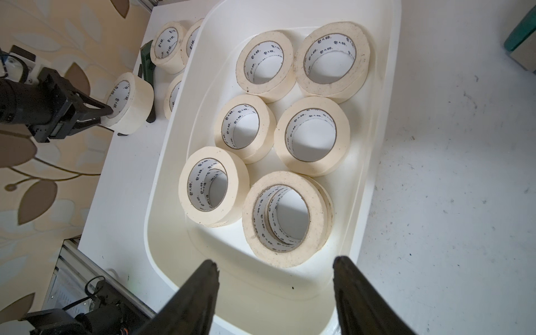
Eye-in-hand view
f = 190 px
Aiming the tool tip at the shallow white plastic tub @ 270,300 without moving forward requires 0.004 m to the left and 0.220 m down.
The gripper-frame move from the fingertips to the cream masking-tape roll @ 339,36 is 0.103 m to the right, 0.125 m up and 0.289 m forward.
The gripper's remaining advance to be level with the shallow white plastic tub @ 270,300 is 0.113 m.
